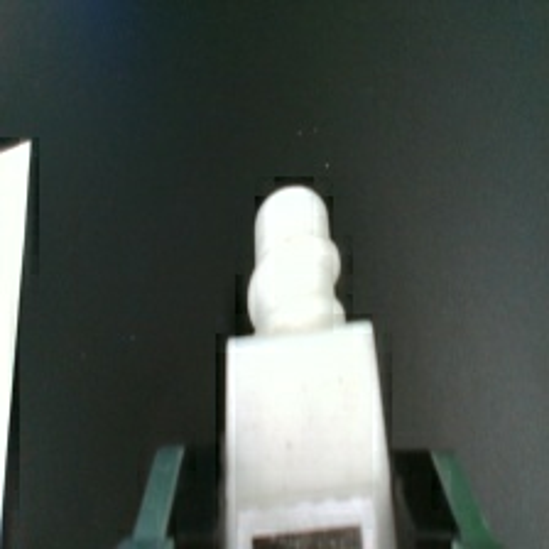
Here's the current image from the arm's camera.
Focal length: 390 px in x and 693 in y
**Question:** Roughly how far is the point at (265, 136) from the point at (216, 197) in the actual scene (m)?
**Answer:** Estimated: 0.022 m.

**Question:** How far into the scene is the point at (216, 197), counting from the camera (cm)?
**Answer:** I'd estimate 13.1 cm.

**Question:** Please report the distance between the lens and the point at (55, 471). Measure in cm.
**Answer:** Close to 10.7 cm.

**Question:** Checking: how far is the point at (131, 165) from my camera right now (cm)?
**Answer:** The point at (131, 165) sits about 13.8 cm away.

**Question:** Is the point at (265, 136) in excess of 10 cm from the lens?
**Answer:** yes

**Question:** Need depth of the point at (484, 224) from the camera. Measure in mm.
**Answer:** About 121 mm.

